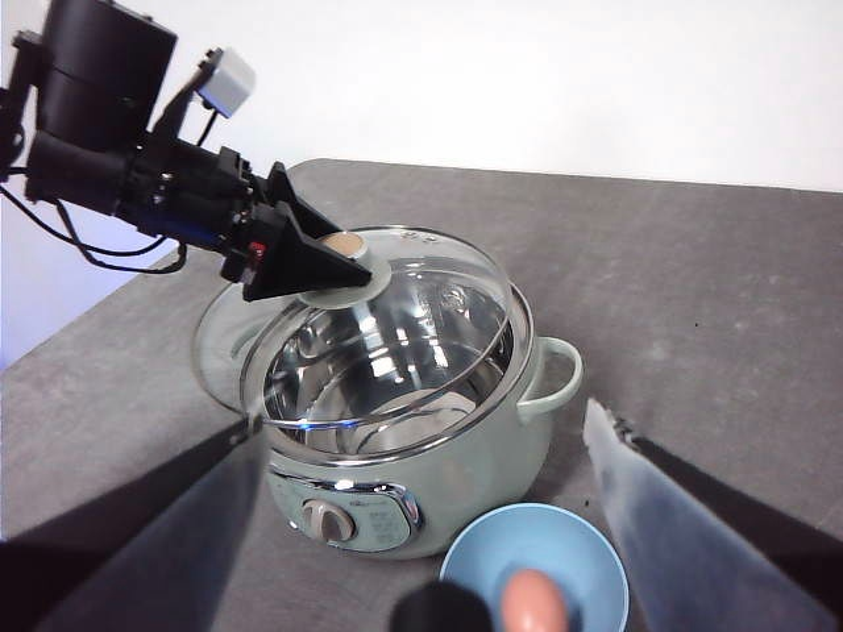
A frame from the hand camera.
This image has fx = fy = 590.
Of the egg and the lid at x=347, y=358, the object closer to the gripper's fingertips is the egg.
best vertical move in the frame to get closer to the blue plate at x=545, y=539: down
To reach the blue plate at x=545, y=539, the lid would have to move horizontally in the image, toward the right.
